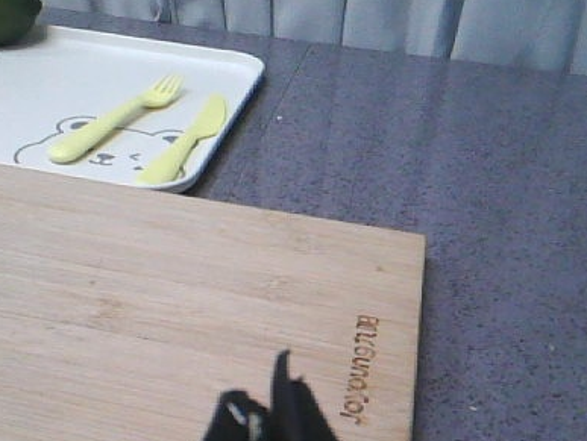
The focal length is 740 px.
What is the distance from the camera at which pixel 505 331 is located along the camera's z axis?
0.38 metres

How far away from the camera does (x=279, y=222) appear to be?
423 mm

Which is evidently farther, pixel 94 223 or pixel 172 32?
pixel 172 32

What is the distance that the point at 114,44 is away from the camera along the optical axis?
0.69 m

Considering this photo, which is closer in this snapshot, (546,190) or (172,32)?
(546,190)

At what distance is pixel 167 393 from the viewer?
0.986 ft

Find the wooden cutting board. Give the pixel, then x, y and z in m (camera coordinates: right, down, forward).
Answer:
(75,319), at (-0.100, 0.045, 0.335)

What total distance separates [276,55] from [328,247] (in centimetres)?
36.3

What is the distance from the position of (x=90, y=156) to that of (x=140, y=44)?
0.717 ft

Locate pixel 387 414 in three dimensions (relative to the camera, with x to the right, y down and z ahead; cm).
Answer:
(3.8, 7.8, 30.2)

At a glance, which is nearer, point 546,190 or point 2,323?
point 2,323

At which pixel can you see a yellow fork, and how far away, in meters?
(117,117), 0.541 meters

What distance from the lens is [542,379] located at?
35.4 cm

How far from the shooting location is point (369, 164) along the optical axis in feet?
1.76

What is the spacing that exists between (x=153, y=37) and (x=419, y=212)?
1.259 ft

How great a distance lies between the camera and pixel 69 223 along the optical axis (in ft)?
1.32

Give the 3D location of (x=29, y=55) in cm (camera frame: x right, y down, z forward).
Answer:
(-23.3, -14.6, 65.5)

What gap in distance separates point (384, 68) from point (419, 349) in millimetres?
402

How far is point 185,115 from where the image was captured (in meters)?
0.57
